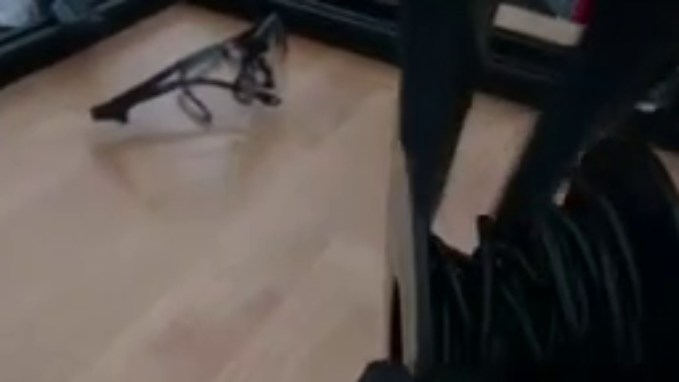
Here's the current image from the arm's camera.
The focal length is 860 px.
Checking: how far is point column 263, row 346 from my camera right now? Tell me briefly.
0.330 m from the camera.
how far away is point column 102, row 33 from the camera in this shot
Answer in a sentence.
That's 0.539 m.
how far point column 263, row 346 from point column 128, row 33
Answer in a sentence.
My estimate is 0.295 m.
